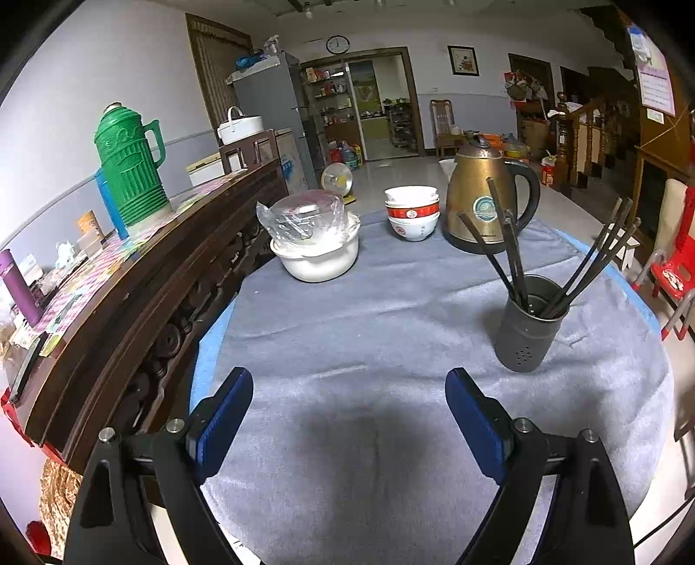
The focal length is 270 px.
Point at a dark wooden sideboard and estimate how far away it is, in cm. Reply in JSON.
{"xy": [130, 296], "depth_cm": 30.5}
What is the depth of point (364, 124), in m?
4.19
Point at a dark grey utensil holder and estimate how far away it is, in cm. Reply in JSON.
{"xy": [529, 323], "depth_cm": 24.0}
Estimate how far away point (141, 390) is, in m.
0.31
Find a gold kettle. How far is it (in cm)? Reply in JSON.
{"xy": [482, 200], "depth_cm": 43.8}
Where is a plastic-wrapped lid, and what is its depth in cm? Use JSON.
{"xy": [306, 216], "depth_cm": 44.5}
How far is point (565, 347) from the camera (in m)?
0.29
